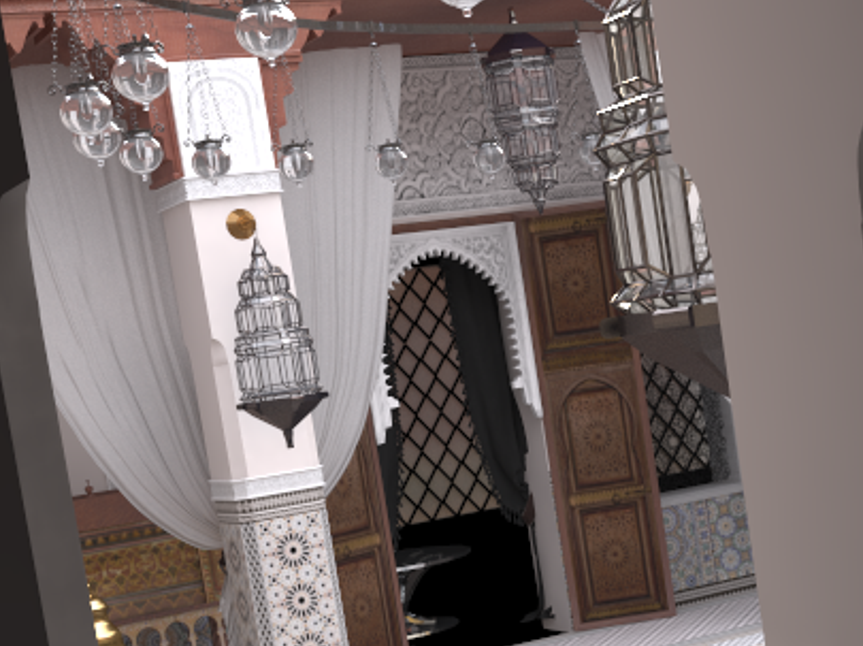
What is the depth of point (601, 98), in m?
4.703
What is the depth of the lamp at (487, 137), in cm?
457.3
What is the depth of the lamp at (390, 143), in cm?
434.8
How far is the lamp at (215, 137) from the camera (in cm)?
380.8
